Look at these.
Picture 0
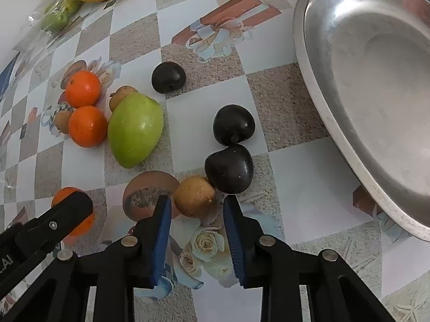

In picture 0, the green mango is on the left.
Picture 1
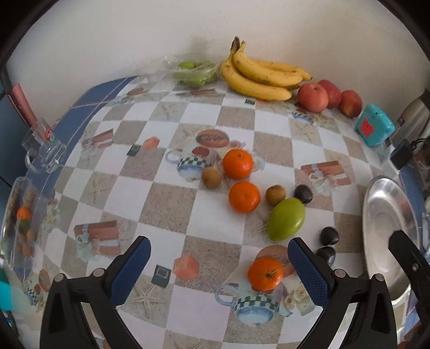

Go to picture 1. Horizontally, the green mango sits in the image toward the right.
